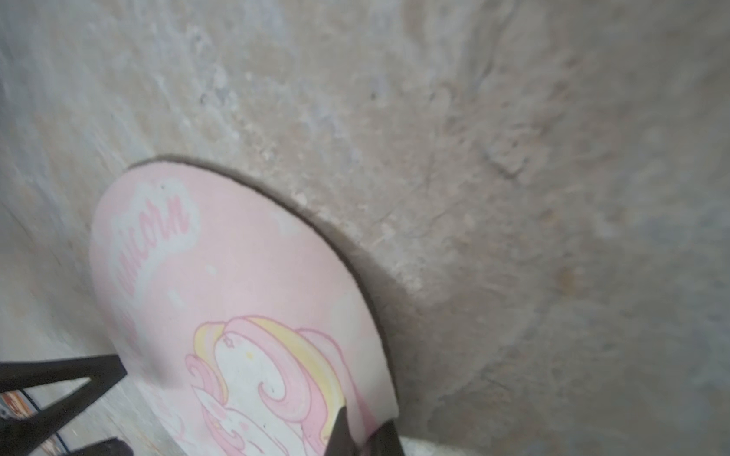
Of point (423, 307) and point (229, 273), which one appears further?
point (229, 273)

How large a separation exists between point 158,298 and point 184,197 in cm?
5.4

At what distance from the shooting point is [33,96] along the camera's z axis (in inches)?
4.26

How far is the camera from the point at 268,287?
0.284 feet

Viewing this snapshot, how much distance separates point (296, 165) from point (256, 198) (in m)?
0.015

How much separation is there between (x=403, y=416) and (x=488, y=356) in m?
0.035

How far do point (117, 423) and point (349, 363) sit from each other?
248 millimetres

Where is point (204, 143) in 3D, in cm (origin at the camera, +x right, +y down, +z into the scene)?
(-4.5, -2.2, 8.3)

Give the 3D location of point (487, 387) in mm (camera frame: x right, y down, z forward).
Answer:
(30, 37, 70)

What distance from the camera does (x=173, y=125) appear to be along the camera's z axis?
0.085m

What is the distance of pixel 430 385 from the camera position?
0.077 meters

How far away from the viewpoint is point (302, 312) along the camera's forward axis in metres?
0.083

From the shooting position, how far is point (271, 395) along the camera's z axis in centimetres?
10.4

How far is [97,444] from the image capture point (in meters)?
0.133

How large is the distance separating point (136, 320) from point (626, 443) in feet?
0.589

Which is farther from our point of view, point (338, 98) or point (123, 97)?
point (123, 97)

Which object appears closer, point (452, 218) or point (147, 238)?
point (452, 218)

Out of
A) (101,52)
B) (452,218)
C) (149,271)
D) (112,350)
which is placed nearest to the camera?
(452,218)

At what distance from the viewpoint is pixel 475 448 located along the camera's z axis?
0.078 meters

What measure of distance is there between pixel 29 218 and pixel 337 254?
0.585ft

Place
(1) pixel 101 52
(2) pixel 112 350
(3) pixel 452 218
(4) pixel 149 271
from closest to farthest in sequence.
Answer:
(3) pixel 452 218
(1) pixel 101 52
(4) pixel 149 271
(2) pixel 112 350

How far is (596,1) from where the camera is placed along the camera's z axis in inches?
1.74

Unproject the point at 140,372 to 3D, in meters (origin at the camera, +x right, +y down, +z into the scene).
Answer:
(-0.123, 0.074, 0.153)
